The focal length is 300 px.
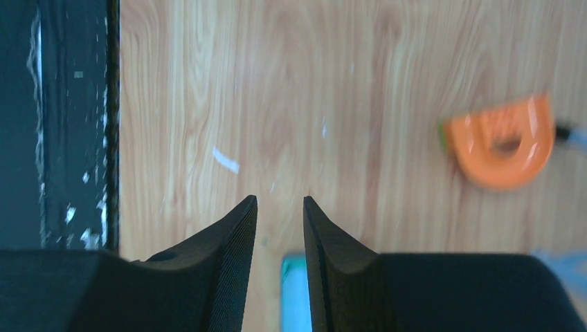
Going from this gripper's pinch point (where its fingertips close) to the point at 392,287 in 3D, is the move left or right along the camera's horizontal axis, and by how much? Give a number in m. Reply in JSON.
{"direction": "right", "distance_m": 0.017}

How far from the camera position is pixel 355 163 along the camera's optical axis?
314 mm

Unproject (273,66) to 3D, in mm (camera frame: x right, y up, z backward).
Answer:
(-18, 99, -303)

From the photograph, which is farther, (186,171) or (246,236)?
(186,171)

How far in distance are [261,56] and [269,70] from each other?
0.63 inches

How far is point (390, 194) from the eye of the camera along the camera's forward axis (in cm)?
31.7

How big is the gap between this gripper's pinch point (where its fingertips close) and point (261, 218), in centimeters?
17.4

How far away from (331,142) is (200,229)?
0.166 metres

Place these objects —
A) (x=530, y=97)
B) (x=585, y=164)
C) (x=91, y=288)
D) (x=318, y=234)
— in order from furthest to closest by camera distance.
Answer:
(x=585, y=164) > (x=530, y=97) > (x=318, y=234) > (x=91, y=288)

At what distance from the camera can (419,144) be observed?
0.313 metres

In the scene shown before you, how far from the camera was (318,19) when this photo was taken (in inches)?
11.80

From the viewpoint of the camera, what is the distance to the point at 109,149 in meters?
0.309

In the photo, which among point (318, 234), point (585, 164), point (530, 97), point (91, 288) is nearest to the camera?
point (91, 288)

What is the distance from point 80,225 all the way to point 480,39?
18.21 inches

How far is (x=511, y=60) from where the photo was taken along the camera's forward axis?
1.008 ft

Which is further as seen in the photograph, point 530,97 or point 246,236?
point 530,97

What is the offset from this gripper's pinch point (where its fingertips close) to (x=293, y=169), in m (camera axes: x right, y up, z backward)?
(0.008, 0.014, -0.164)

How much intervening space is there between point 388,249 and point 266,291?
140 millimetres

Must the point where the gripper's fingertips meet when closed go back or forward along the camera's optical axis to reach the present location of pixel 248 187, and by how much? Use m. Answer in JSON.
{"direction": "forward", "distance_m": 0.164}

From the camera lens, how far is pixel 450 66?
307 millimetres

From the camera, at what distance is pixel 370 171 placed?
0.315m

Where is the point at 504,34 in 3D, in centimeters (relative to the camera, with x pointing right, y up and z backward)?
(22.1, 13.4, -30.5)

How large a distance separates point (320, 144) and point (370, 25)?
131 millimetres

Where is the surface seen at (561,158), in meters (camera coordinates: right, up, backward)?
(0.291, 0.007, -0.317)

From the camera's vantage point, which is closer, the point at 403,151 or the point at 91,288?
the point at 91,288

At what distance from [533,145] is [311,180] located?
21.9cm

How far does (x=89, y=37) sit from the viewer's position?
296mm
